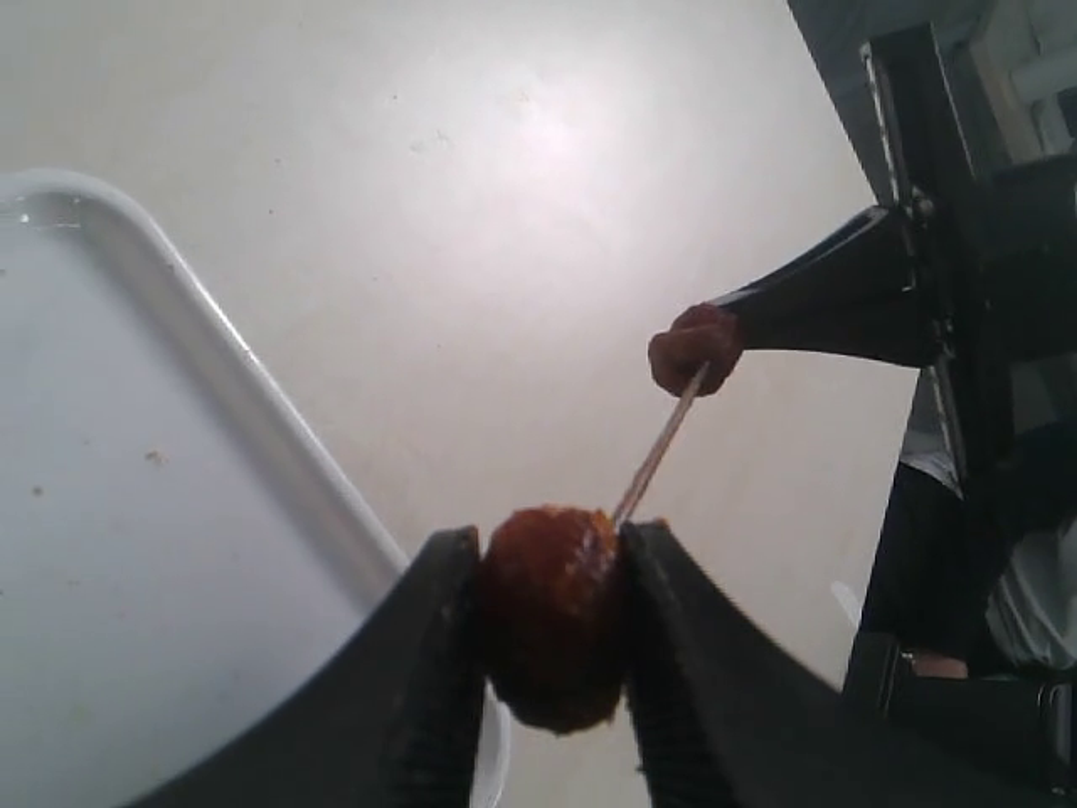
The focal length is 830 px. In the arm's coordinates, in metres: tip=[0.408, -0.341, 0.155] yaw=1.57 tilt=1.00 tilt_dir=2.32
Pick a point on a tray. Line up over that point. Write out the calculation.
Tray: at (192, 556)
Spot straight below the gripper: (76, 584)
Gap right in the image ≈ 0.031 m
Gap up in the image ≈ 0.008 m
Image right, in the arm's axes = (cos(yaw), sin(yaw)) = (cos(1.57), sin(1.57)) = (0.001, 1.000)
Image up, in the arm's axes = (-sin(yaw), cos(yaw)) = (-1.000, 0.001)
Move = gap right × image right + gap up × image up = 0.031 × (0.001, 1.000) + 0.008 × (-1.000, 0.001) = (-0.008, 0.031) m
Goal = tip + move = (0.408, -0.341) + (-0.008, 0.031) = (0.400, -0.310) m
Distance to move = √((-0.008)² + 0.031²) = 0.032 m
Lined up to begin with (within 0.02 m)? 0.032 ≥ 0.02, so no
